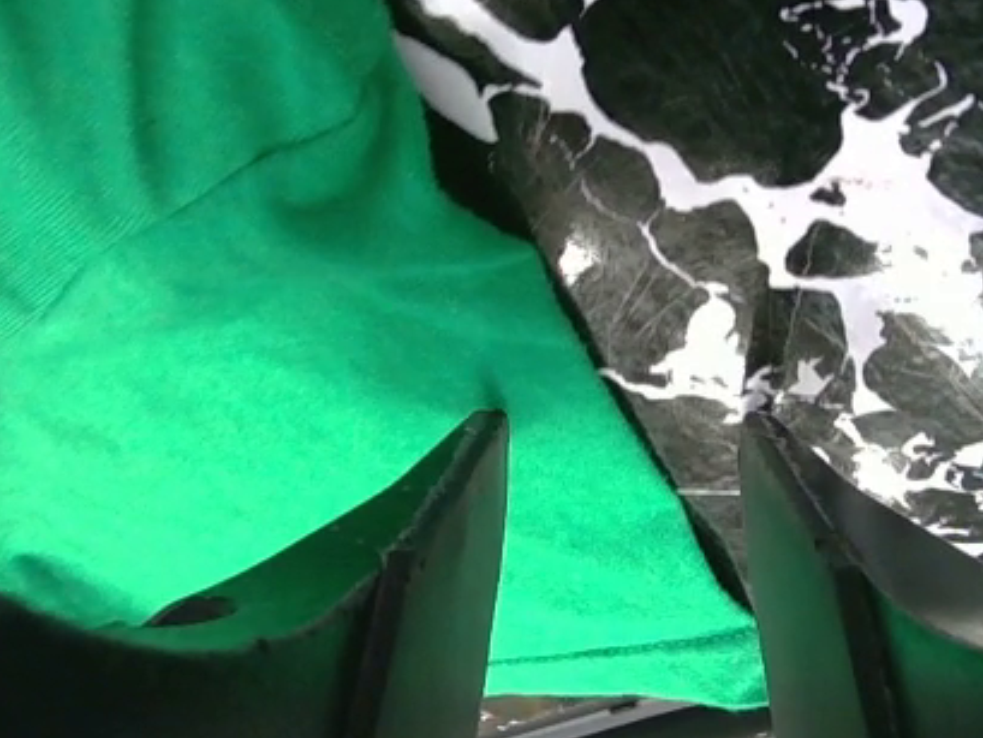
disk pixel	Can't see any disk.
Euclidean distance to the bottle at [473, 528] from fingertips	Bottle not visible.
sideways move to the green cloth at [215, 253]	Left 5.3 cm.
